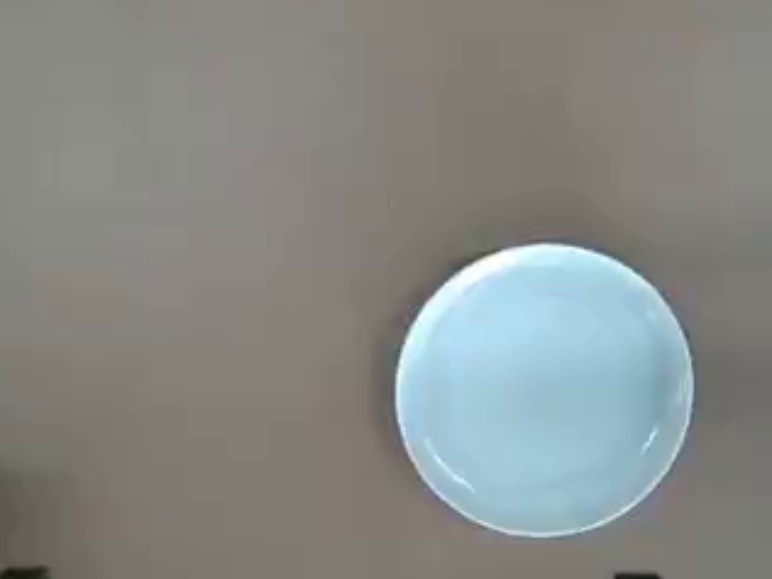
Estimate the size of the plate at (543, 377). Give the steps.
Actual span ≈ 18.5 cm
Edge pixels: (396, 390), (692, 390)
Span in the image = 692 − 396 = 296 px
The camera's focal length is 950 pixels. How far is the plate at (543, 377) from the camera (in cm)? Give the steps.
Distance = focal length × actual span ÷ span in the image = 950 × 18.5 ÷ 296 = 59.4 cm
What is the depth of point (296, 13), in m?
0.584
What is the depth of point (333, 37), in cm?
58.6
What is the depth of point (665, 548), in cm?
62.1
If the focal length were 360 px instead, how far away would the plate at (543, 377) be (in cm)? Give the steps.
Distance = focal length × actual span ÷ span in the image = 360 × 18.5 ÷ 296 = 22.5 cm
